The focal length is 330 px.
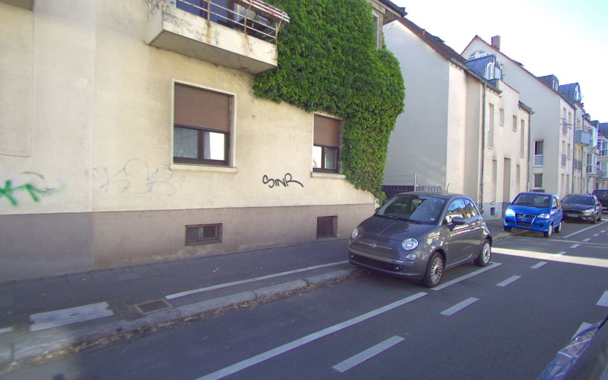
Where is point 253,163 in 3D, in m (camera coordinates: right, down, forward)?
(-1.16, -0.59, 7.56)

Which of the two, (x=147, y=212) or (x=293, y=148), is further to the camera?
(x=293, y=148)

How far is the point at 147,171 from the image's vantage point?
6041mm

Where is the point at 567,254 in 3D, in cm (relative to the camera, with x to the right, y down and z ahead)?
(645, 152, 806)

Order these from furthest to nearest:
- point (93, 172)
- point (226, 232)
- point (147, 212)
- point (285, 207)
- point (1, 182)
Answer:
point (285, 207) → point (226, 232) → point (147, 212) → point (93, 172) → point (1, 182)

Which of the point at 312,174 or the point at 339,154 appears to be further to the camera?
the point at 339,154

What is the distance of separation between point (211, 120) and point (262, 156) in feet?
4.60

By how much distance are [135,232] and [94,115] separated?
2.02m

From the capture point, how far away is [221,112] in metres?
7.11

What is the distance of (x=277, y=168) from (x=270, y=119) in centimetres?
113

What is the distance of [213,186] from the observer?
691 centimetres

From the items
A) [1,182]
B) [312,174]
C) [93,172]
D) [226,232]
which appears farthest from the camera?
[312,174]

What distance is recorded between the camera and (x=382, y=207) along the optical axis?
6.62m

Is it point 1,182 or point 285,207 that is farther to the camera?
point 285,207

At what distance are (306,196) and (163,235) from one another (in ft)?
12.1

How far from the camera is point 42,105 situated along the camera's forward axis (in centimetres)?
500

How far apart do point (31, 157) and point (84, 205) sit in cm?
99

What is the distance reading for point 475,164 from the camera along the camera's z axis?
52.0ft

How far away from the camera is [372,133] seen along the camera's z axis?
9765 millimetres

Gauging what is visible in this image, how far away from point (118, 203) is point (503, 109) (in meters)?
19.3

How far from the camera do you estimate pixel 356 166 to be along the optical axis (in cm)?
962

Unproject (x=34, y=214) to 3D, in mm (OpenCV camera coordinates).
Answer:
(-4061, 358, 4969)

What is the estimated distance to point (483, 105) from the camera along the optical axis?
15844 millimetres
